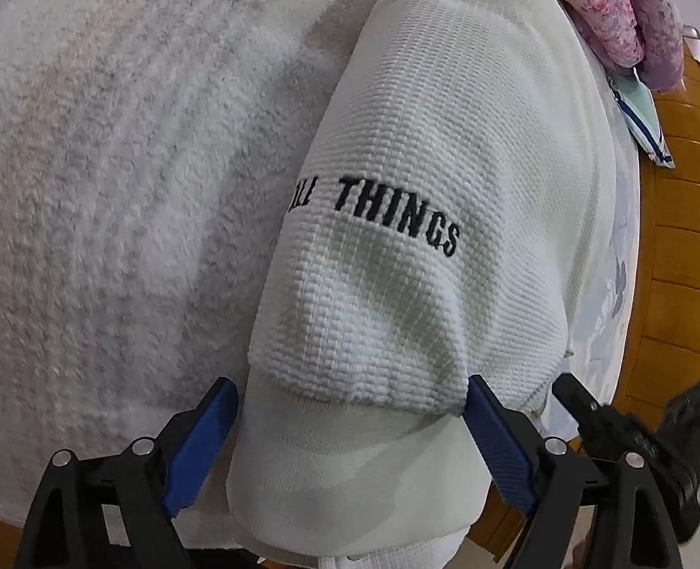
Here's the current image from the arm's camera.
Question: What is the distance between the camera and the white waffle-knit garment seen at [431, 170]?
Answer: About 8.3 centimetres from the camera.

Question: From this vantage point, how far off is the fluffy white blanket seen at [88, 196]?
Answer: Around 7.2 centimetres.

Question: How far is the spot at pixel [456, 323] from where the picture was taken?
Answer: Approximately 9.4 centimetres.

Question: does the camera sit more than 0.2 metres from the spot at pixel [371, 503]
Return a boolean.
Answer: false

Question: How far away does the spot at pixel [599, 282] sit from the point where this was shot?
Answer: It's about 40.4 centimetres away.

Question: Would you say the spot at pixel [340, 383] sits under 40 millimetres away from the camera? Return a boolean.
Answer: false

